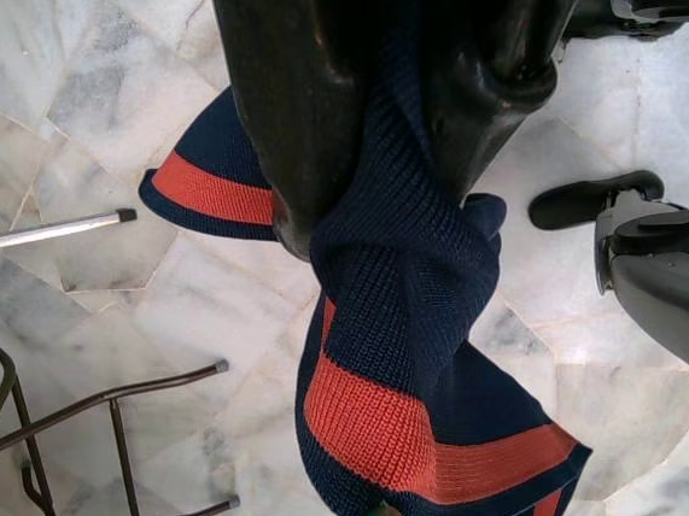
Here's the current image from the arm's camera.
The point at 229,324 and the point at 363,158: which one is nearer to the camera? The point at 363,158
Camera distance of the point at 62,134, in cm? Around 90.3 cm
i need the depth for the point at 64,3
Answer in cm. Around 82.5 cm
